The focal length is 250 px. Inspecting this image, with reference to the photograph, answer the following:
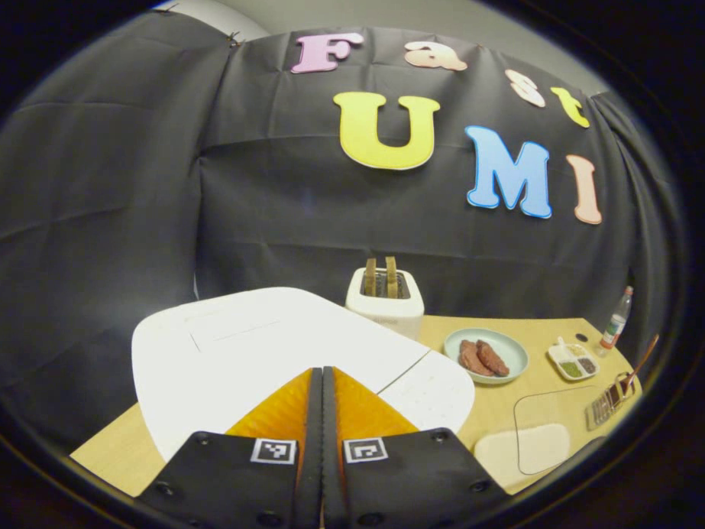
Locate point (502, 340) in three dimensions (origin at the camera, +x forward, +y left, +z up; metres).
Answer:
(0.513, -0.391, -0.215)

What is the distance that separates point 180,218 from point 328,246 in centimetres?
56.3

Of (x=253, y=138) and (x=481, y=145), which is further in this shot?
(x=253, y=138)

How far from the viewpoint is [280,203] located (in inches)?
29.78

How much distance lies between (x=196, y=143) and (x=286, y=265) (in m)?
0.68

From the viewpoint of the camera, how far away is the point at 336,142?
69.5cm

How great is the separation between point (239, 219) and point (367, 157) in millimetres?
499

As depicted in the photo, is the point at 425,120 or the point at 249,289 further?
the point at 249,289

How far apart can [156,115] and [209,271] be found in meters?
0.73

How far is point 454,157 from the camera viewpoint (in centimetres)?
66.4

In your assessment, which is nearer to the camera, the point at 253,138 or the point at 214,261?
the point at 253,138

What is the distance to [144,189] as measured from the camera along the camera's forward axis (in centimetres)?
53.8

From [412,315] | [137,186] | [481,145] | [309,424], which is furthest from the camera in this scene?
[481,145]

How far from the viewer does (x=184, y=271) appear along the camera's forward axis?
765 mm

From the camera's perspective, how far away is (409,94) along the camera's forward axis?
2.060 feet

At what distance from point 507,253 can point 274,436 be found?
84.3 centimetres

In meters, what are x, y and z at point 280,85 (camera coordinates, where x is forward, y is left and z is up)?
(0.670, 0.243, 0.793)

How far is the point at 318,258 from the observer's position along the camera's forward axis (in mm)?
782

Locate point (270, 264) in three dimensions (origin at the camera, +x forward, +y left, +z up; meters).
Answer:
(0.805, 0.281, 0.002)

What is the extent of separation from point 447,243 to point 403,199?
206 millimetres

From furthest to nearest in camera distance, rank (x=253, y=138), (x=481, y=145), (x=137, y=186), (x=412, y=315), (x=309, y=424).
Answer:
(x=253, y=138)
(x=481, y=145)
(x=137, y=186)
(x=412, y=315)
(x=309, y=424)

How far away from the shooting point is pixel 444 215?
0.71 metres

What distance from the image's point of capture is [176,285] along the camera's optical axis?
732mm
